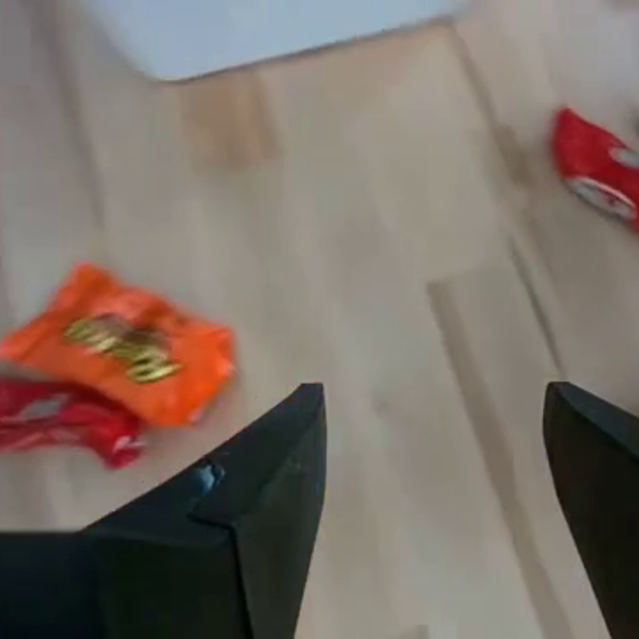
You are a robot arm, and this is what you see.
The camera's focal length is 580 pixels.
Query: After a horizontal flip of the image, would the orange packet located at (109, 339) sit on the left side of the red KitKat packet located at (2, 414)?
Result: Yes.
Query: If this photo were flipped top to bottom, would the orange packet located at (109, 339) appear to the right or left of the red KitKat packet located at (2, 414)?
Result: Right.
